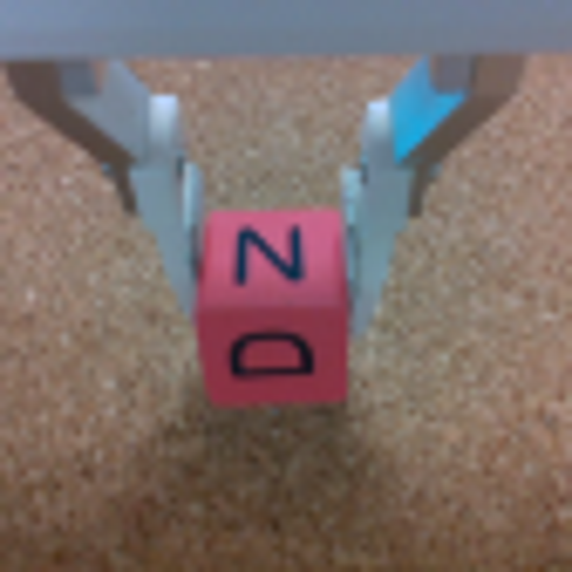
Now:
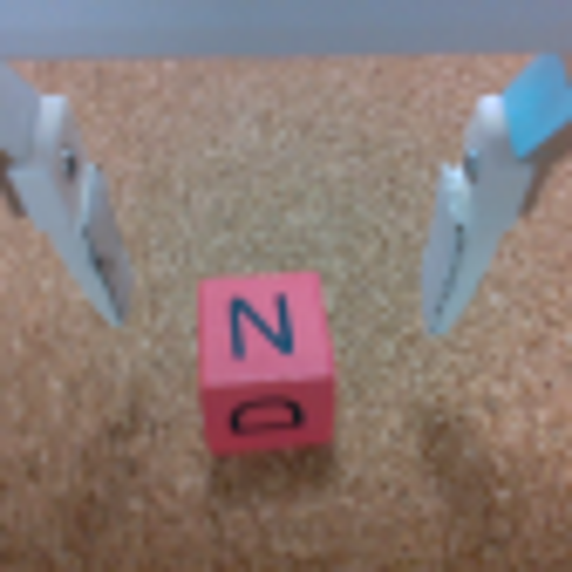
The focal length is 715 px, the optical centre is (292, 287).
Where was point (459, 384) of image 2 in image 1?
[515, 399]
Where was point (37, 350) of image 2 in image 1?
[88, 347]
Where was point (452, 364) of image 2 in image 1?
[507, 378]
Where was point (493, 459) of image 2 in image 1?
[555, 478]
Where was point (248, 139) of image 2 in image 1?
[294, 145]
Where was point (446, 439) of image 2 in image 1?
[504, 453]
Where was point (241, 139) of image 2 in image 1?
[287, 144]
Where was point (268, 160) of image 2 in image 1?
[315, 166]
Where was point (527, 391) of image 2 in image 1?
out of view
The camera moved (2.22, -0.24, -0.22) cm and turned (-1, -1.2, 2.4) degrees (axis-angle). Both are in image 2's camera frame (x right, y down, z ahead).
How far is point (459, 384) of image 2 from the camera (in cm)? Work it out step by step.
In image 1: (515, 399)
Lens distortion: small
With the camera's turn undone = (515, 399) rotated by (1, 1.2, -2.4) degrees = (535, 377)
Disparity in x = 535 - 459 = 76 px
Pixels from centre = 535 - 292 = 243 px
Depth = (focal length · move right - pixels from centre · move ahead) / disparity = (715 · 2.22 - 243 · (-0.22)) / 76 = (1587.3 - (-53.46)) / 76 = 1640.76 / 76 = 21.6 cm
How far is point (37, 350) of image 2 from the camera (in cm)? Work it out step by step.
In image 1: (88, 347)
Lens distortion: small
With the camera's turn undone = (88, 347) rotated by (1, 1.2, -2.4) degrees = (107, 342)
Disparity in x = 107 - 37 = 70 px
Pixels from centre = 107 - 292 = -185 px
Depth = (focal length · move right - pixels from centre · move ahead) / disparity = (715 · 2.22 - (-185) · (-0.22)) / 70 = (1587.3 - 40.7) / 70 = 1546.6 / 70 = 22.1 cm
